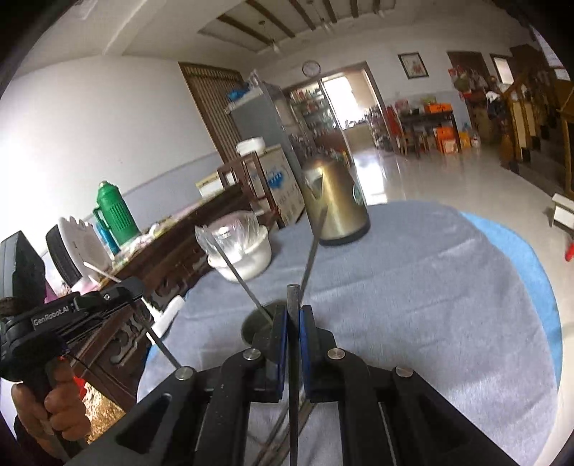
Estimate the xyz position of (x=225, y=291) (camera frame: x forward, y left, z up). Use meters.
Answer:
(0.578, 0.178, -0.105)

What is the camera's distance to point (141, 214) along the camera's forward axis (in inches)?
59.80

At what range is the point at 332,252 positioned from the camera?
1.793ft

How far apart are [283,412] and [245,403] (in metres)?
0.239

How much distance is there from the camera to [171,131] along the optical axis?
1833 millimetres

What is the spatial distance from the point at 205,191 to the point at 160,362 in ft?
5.959

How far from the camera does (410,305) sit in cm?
31.1

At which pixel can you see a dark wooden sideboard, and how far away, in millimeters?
(172, 251), 643 millimeters

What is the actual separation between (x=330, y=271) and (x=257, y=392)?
42.1 cm

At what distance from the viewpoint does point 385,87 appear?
316.2cm

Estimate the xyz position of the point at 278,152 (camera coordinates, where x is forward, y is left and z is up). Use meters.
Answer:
(2.541, 0.146, 1.256)

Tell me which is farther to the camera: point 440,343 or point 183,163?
point 183,163

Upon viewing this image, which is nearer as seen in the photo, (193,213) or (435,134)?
(193,213)

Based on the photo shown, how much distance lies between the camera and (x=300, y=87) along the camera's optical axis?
3.683 metres

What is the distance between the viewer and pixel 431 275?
34.1cm

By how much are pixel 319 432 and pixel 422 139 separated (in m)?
4.629

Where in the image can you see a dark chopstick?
(292, 298)

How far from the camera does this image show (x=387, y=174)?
2961mm

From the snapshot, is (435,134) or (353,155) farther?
(353,155)
